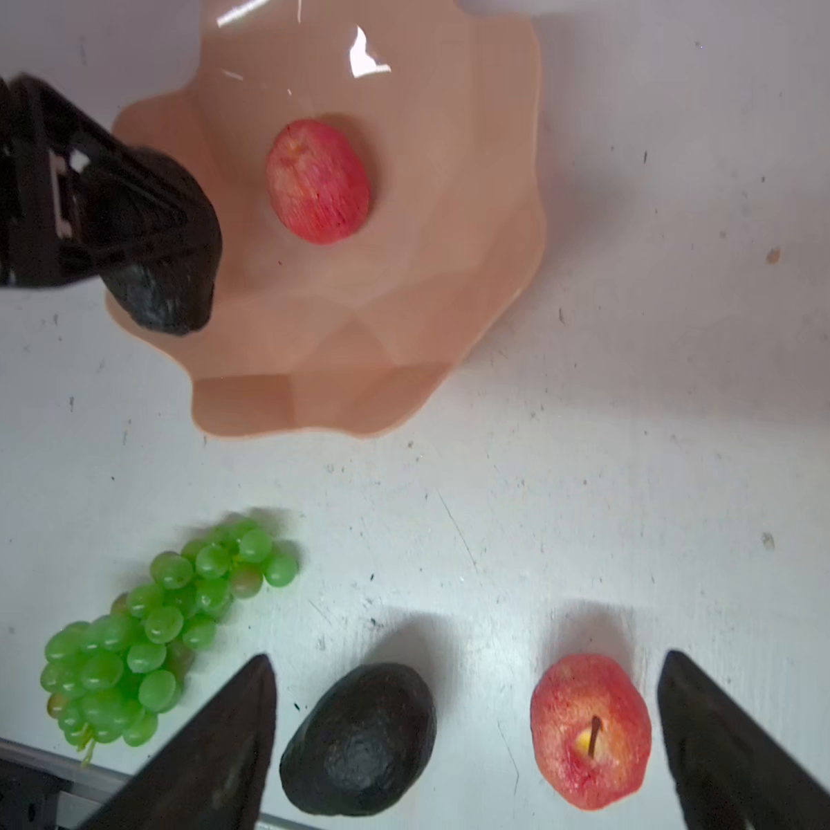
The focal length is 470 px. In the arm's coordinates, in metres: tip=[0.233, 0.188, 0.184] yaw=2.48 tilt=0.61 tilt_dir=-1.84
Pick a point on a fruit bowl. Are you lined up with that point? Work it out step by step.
Fruit bowl: pixel (341, 330)
Where the gripper would land if lowered vertically: (537, 539)
Offset right in the picture ~ -0.116 m
Offset up in the picture ~ 0.116 m
Picture right, in the arm's axes = (cos(yaw), sin(yaw)) = (cos(2.48), sin(2.48)) = (-0.789, 0.614)
Picture up, in the arm's axes = (-sin(yaw), cos(yaw)) = (-0.614, -0.789)
Move = offset right * picture right + offset up * picture up = -0.116 * (-0.789, 0.614) + 0.116 * (-0.614, -0.789) = (0.020, -0.163) m
New position = tip + move = (0.233, 0.188) + (0.020, -0.163) = (0.253, 0.025) m
Length of the move = sqrt(0.020**2 + (-0.163)**2) = 0.164 m
Lined up (within 0.02 m)? 0.164 >= 0.02, so no
